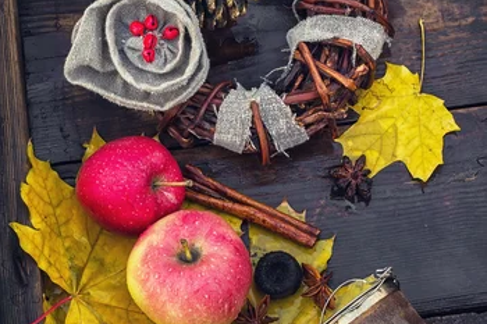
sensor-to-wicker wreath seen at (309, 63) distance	38.2 inches
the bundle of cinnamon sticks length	3.7 inches
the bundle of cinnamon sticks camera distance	38.8 inches
